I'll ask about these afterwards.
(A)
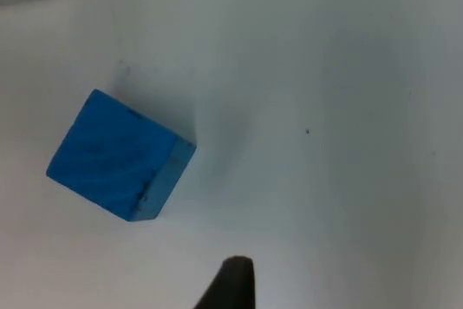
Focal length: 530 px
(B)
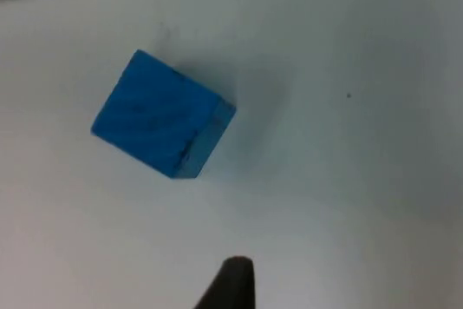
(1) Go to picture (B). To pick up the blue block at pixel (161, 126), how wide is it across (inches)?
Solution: 2.5 inches
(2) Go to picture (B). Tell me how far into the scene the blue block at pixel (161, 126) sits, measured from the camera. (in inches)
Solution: Around 10.3 inches.
